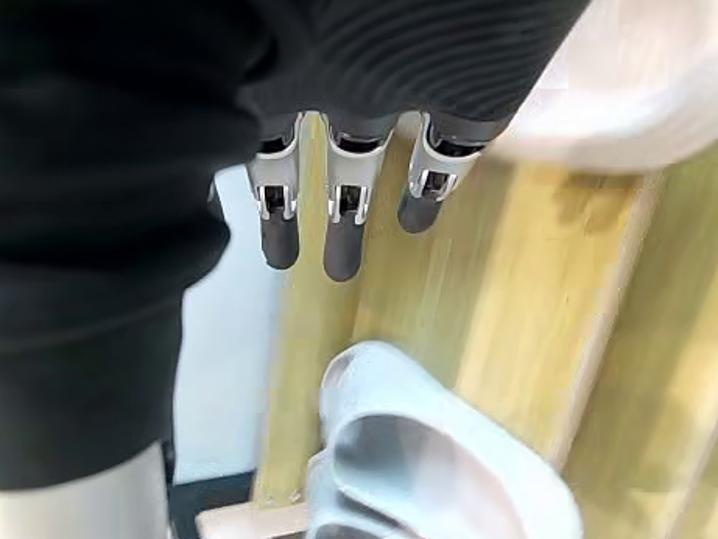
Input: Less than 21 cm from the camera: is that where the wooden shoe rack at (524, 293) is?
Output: Nope
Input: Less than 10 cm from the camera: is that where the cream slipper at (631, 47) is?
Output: Nope
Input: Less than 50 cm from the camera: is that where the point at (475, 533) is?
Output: Yep
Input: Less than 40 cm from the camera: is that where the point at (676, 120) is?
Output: Yep
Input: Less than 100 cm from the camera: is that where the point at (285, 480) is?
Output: Yep
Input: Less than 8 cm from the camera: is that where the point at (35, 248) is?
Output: Yep
